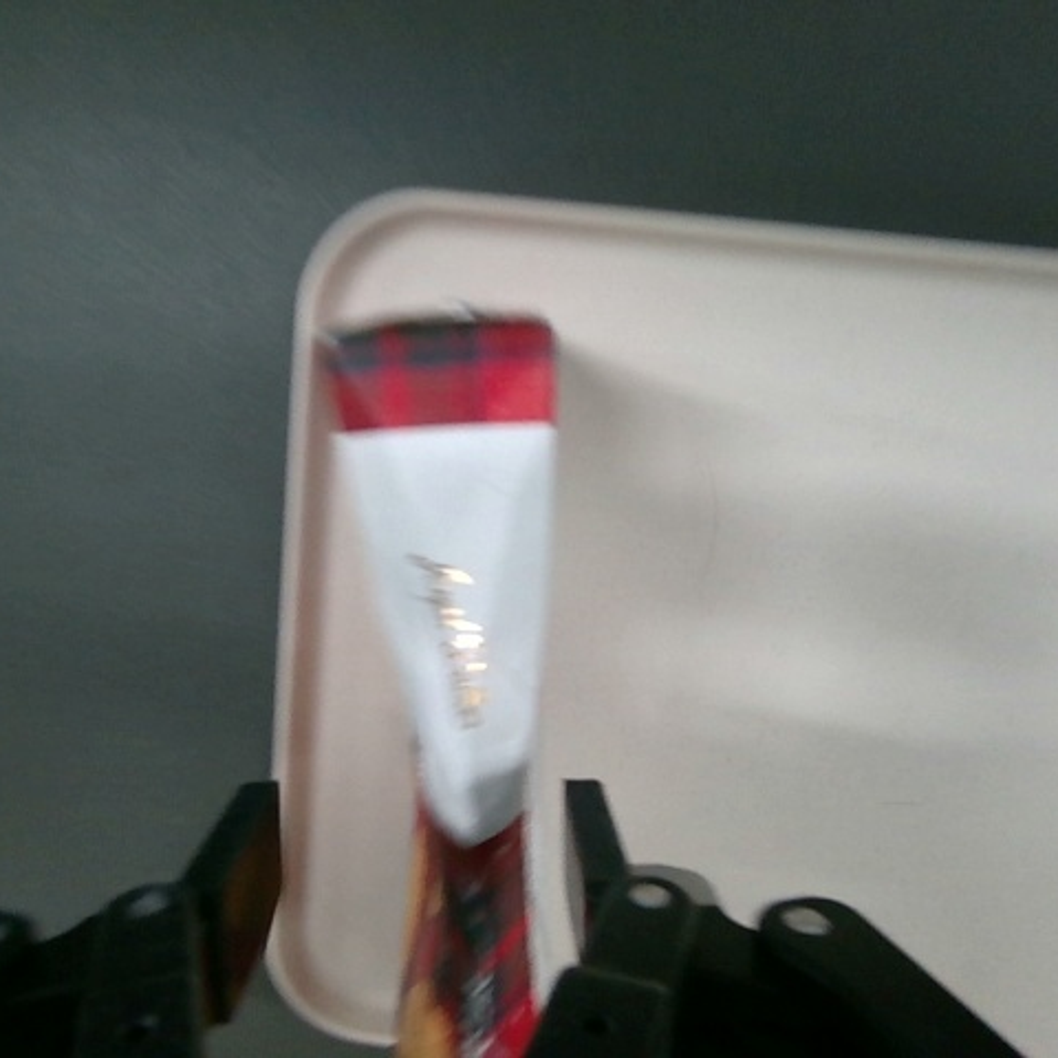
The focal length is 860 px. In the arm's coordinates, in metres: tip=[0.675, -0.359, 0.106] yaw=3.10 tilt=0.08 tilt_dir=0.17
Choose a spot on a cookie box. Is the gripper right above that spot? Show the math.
Cookie box: at (455, 596)
Going straight down, the gripper lands at: (412, 814)
Offset right in the image: about 0.011 m
Offset up in the image: about 0.047 m
Image right, in the arm's axes = (cos(yaw), sin(yaw)) = (cos(3.10), sin(3.10)) = (-0.999, 0.042)
Image up, in the arm's axes = (-sin(yaw), cos(yaw)) = (-0.042, -0.999)
Move = offset right * image right + offset up * image up = 0.011 * (-0.999, 0.042) + 0.047 * (-0.042, -0.999) = (-0.013, -0.046) m
Target = tip + move = (0.675, -0.359) + (-0.013, -0.046) = (0.662, -0.405) m
Distance to move = sqrt((-0.013)^2 + (-0.046)^2) = 0.048 m
Lined up (within 0.02 m)? 0.048 >= 0.02, so no
